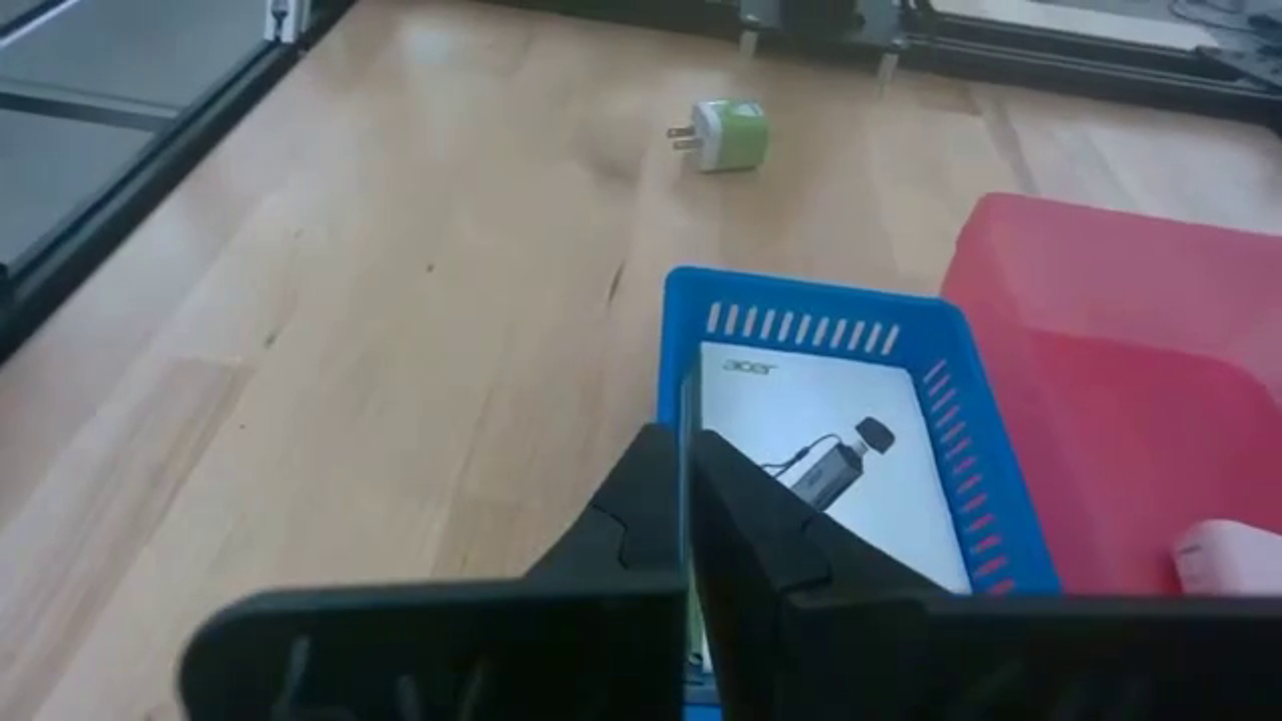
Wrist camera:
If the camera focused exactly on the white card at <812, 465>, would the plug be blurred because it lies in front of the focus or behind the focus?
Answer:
behind the focus
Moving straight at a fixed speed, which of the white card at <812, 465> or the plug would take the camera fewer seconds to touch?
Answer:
the white card
